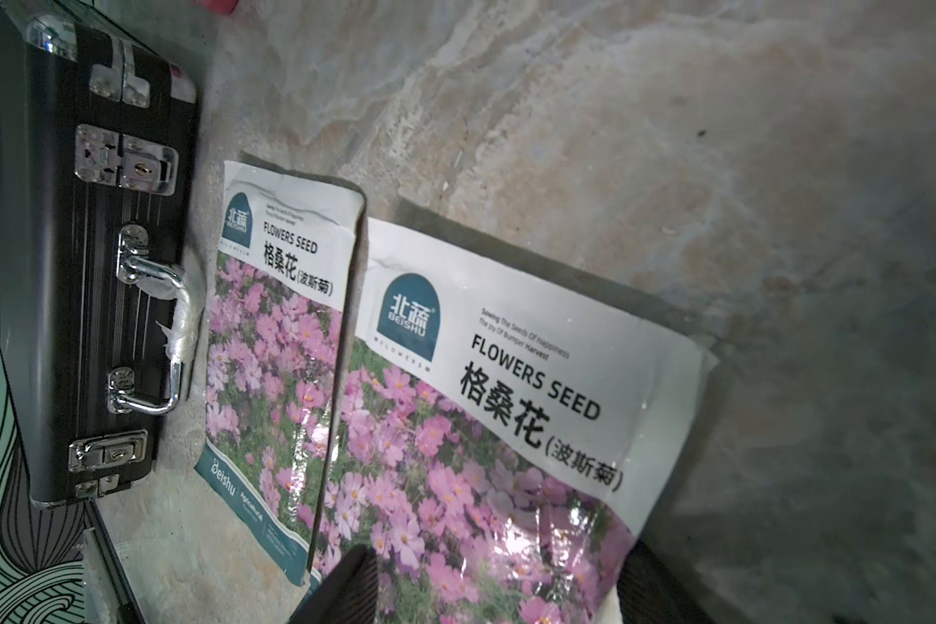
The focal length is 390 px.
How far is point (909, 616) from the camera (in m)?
0.067
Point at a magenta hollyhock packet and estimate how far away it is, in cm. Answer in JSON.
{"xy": [288, 222], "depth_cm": 16.7}
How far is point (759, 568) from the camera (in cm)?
7.9
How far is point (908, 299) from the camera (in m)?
0.066
